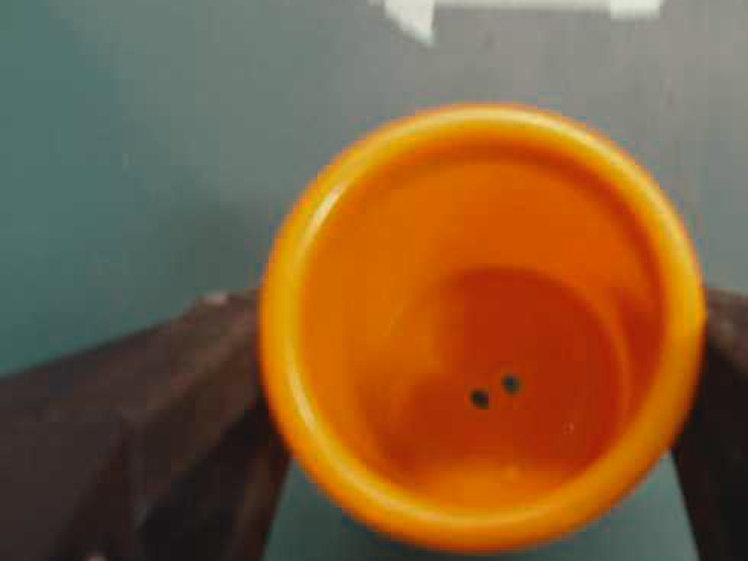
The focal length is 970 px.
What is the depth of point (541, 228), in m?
0.146
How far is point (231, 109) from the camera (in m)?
0.204
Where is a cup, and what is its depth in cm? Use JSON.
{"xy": [481, 326], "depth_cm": 15.8}
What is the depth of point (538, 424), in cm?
15.6
